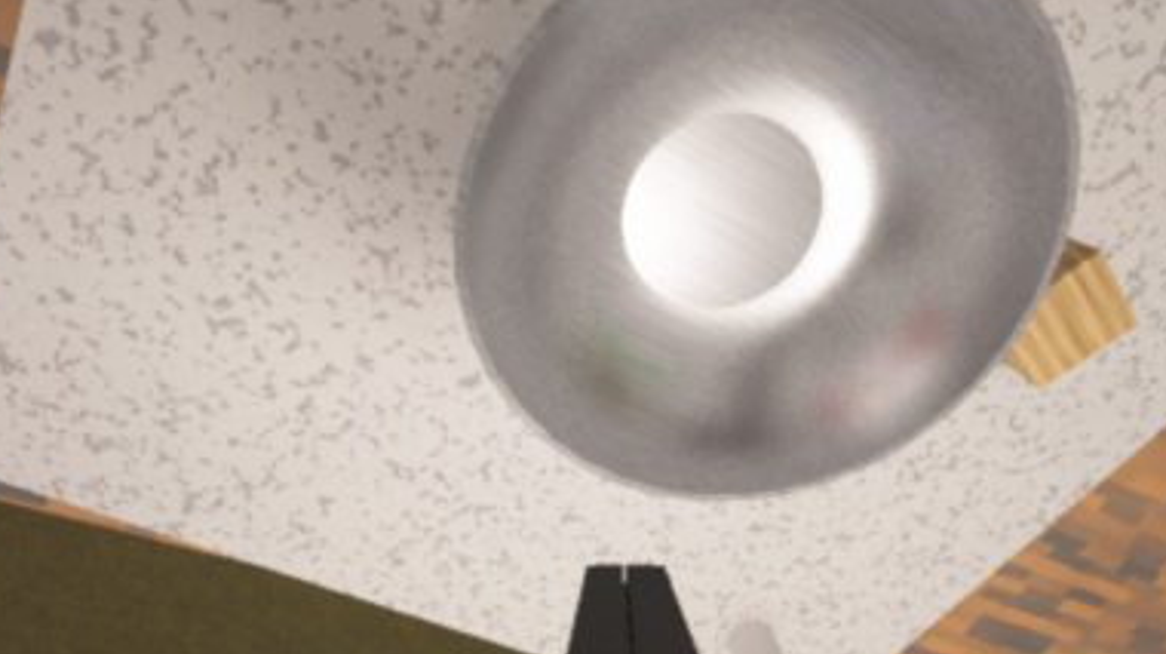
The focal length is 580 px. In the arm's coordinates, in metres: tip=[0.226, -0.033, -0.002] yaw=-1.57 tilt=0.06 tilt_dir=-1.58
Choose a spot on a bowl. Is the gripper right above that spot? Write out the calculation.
Bowl: pixel (765, 194)
Spot straight below the gripper: (592, 364)
Offset right in the image ≈ 0.062 m
Offset up in the image ≈ 0.059 m
Image right, in the arm's axes = (cos(yaw), sin(yaw)) = (cos(-1.57), sin(-1.57)) = (0.001, -1.000)
Image up, in the arm's axes = (-sin(yaw), cos(yaw)) = (1.000, 0.001)
Move = offset right · image right + offset up · image up = 0.062 · (0.001, -1.000) + 0.059 · (1.000, 0.001) = (0.059, -0.062) m
Goal = tip + move = (0.226, -0.033) + (0.059, -0.062) = (0.285, -0.095) m
Length of the move = √(0.059² + (-0.062)²) = 0.086 m
Lined up (within 0.02 m)? 0.086 ≥ 0.02, so no
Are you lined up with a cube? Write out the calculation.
Cube: pixel (1072, 317)
Spot straight below the gripper: (592, 364)
Offset right in the image ≈ 0.163 m
Offset up in the image ≈ 0.025 m
Image right, in the arm's axes = (cos(yaw), sin(yaw)) = (cos(-1.57), sin(-1.57)) = (0.001, -1.000)
Image up, in the arm's axes = (-sin(yaw), cos(yaw)) = (1.000, 0.001)
Move = offset right · image right + offset up · image up = 0.163 · (0.001, -1.000) + 0.025 · (1.000, 0.001) = (0.025, -0.163) m
Goal = tip + move = (0.226, -0.033) + (0.025, -0.163) = (0.251, -0.196) m
Length of the move = √(0.025² + (-0.163)²) = 0.165 m
Lined up (within 0.02 m)? 0.165 ≥ 0.02, so no
